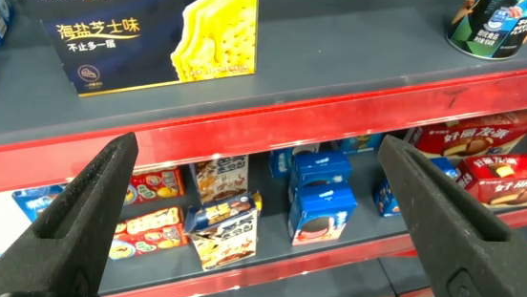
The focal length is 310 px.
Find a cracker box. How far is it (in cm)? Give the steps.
Position in the image: (158, 39)
Endpoints: (52, 41), (256, 41)
Span in pixels = 256 − 52 = 204 px
True span ≈ 16.0 cm
Distance from the camera = focal length × true span ÷ span in pixels = 310 × 16.0 ÷ 204 = 24.3 cm
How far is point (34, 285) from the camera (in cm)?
6.6
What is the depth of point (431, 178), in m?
0.100
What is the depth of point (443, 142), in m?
0.657
